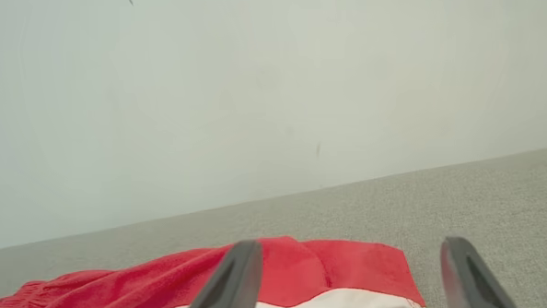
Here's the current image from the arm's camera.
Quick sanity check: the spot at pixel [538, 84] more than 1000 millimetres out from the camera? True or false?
False.

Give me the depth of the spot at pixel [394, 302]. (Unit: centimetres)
It's about 24 centimetres away.

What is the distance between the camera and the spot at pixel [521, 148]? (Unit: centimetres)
About 59 centimetres from the camera.

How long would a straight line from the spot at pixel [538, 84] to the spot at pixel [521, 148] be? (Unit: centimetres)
They're about 9 centimetres apart.

